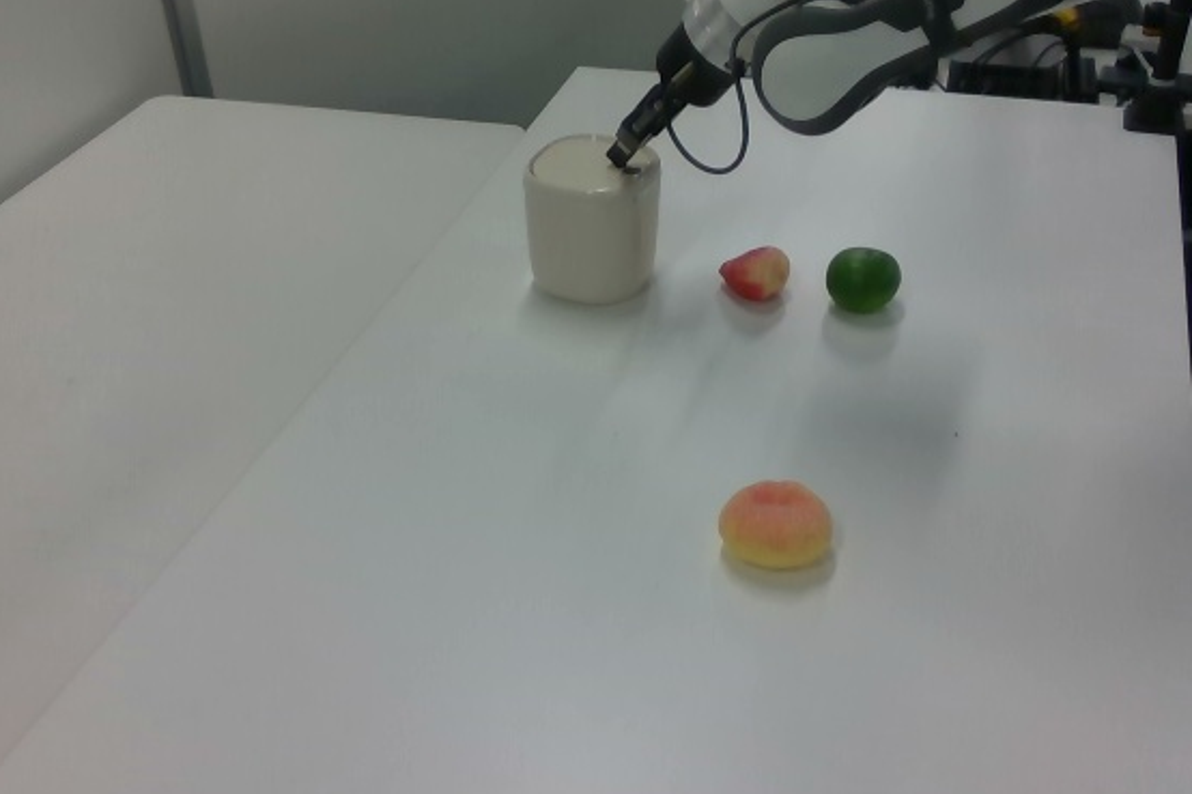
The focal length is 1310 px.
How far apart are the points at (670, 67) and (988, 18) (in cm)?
32.4
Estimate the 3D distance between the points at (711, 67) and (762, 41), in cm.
13.2
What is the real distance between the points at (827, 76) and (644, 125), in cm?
24.8
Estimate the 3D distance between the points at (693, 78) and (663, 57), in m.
0.038
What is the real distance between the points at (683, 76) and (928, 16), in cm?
27.5
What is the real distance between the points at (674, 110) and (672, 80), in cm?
4.4
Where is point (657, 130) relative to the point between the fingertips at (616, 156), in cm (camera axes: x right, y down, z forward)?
3.4, -1.2, -6.6
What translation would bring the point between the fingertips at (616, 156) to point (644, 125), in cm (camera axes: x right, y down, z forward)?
1.8, -0.8, -10.2
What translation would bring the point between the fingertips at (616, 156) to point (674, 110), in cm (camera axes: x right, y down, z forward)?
4.8, -2.5, -9.1
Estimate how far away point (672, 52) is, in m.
1.207
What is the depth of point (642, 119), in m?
1.239
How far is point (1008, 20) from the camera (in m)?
0.957
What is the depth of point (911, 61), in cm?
99.9
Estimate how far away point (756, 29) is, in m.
1.139
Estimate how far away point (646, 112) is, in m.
1.239
